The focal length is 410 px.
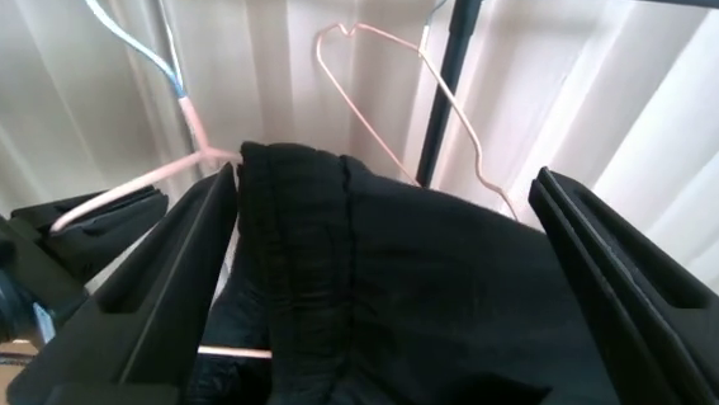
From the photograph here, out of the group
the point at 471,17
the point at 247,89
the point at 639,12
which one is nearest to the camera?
the point at 471,17

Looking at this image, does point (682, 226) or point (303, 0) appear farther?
point (682, 226)

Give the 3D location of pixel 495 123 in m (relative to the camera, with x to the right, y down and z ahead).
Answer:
(0.239, -0.139, 0.728)

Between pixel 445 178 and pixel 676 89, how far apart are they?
404mm

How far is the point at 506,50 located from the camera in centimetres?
63.2

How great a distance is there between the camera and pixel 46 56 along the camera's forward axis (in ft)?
2.177

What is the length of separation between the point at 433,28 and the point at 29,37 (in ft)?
2.094

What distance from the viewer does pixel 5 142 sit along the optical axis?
2.593 ft

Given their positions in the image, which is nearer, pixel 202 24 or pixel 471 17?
pixel 471 17

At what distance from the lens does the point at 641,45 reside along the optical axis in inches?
23.96

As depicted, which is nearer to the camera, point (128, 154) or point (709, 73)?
point (709, 73)

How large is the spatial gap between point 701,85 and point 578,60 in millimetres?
208

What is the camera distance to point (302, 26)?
0.628m

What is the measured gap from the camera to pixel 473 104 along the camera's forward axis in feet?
2.322

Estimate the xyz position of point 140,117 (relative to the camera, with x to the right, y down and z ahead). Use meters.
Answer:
(-0.410, -0.158, 0.752)

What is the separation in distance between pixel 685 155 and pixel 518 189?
0.968 ft

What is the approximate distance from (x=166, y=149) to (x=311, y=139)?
0.291 m

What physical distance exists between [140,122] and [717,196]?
3.728 feet

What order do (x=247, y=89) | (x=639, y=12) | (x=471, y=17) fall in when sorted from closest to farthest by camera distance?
(x=471, y=17)
(x=639, y=12)
(x=247, y=89)

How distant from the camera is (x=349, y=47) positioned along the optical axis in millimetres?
655

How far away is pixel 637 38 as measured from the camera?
1.973 ft

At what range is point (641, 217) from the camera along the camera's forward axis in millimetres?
867

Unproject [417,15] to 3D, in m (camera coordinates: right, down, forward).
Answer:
(0.081, -0.264, 0.579)
